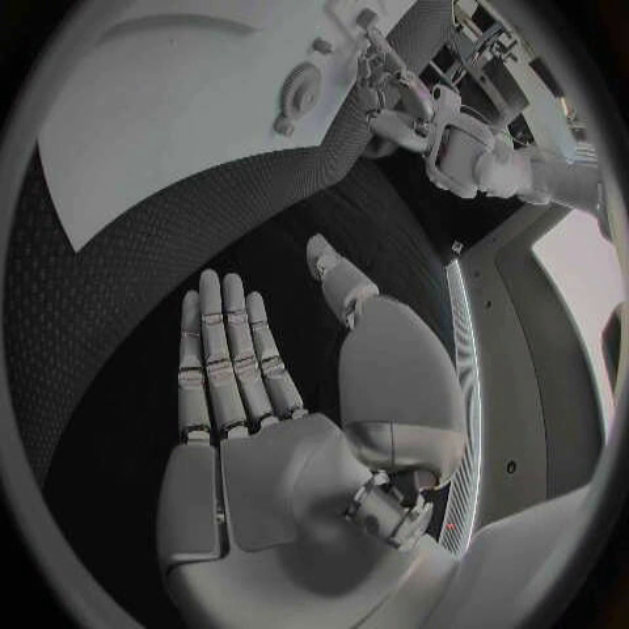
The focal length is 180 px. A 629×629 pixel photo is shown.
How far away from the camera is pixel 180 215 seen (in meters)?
0.151

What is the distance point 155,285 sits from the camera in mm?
176

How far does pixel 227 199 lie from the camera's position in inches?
8.19

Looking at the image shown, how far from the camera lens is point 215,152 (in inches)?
5.20

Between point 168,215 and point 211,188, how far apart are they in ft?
0.188

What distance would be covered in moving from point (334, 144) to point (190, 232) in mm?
372

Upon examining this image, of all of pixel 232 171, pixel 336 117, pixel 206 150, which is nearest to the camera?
pixel 206 150

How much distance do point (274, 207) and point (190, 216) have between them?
0.223 m

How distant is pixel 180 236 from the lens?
0.172 meters

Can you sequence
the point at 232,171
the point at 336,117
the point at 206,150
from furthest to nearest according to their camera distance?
1. the point at 336,117
2. the point at 232,171
3. the point at 206,150

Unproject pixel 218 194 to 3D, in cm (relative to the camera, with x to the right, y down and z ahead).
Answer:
(-11.5, -12.0, 18.5)

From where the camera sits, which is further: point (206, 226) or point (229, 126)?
point (206, 226)

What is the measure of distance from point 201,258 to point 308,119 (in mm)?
242

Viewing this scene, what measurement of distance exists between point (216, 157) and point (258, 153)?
7.0 centimetres

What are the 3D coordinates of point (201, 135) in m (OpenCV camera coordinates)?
(-0.094, -0.123, 0.104)

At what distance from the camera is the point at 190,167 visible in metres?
0.120

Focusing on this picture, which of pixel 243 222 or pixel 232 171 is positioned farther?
pixel 243 222

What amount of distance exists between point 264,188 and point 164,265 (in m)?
0.187

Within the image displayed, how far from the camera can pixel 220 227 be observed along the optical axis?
0.239 m

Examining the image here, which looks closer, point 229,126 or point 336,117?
point 229,126

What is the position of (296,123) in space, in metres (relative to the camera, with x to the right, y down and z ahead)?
(-0.018, -0.215, 0.193)

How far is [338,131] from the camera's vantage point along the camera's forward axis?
319 mm

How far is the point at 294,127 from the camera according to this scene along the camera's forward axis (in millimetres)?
169
